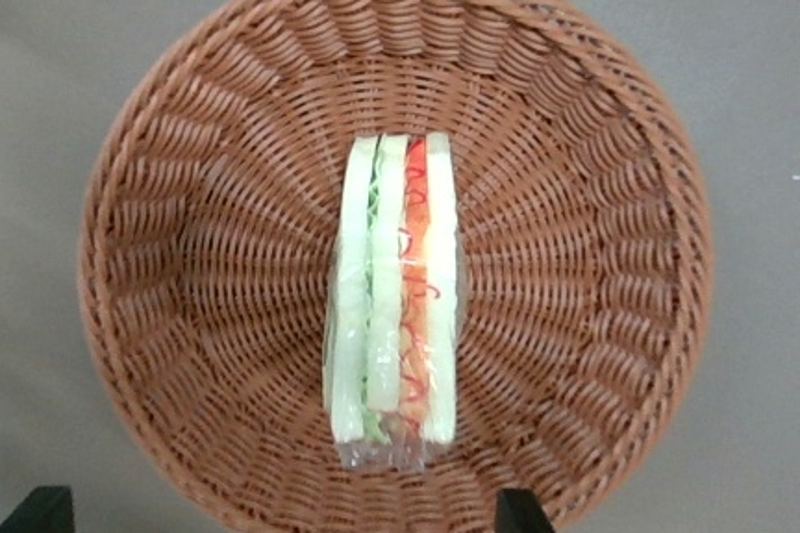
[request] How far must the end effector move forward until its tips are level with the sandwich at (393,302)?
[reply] 13.2 cm or so.
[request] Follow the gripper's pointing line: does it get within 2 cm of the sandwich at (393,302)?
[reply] no
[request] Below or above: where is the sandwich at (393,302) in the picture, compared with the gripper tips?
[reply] The sandwich at (393,302) appears above the gripper tips in the picture.
